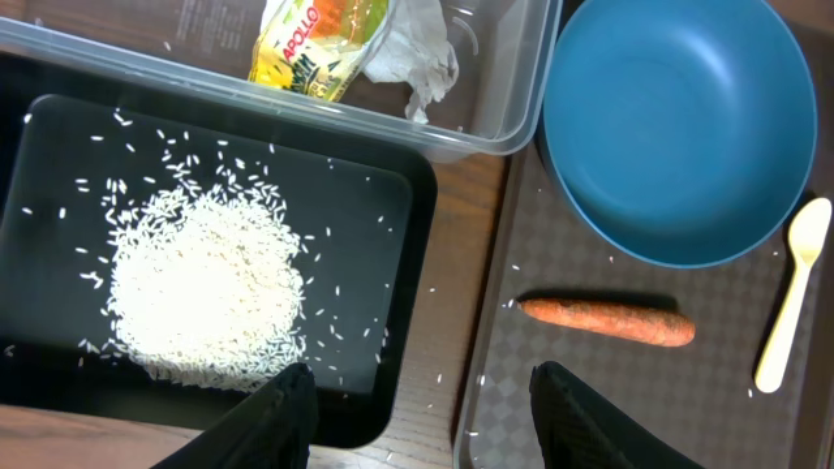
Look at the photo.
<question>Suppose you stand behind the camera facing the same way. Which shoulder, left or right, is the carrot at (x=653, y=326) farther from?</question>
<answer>left</answer>
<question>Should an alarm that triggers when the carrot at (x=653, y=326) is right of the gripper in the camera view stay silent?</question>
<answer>no</answer>
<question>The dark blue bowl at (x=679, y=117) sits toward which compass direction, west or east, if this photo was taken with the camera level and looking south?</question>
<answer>west</answer>
